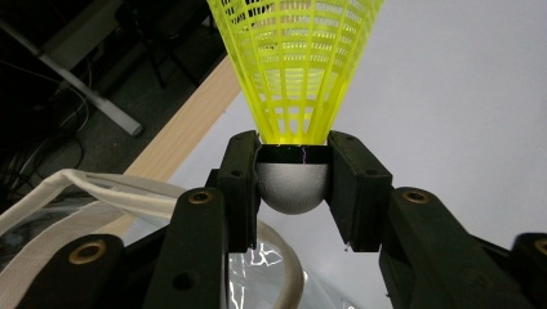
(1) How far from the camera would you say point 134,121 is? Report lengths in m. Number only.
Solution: 1.327
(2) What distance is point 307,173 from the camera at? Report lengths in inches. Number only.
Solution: 3.7
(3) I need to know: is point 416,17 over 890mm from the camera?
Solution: no
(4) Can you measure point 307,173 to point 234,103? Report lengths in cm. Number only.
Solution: 33.5
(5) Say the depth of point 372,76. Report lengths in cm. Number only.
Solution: 37.2
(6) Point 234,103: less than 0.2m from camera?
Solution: no
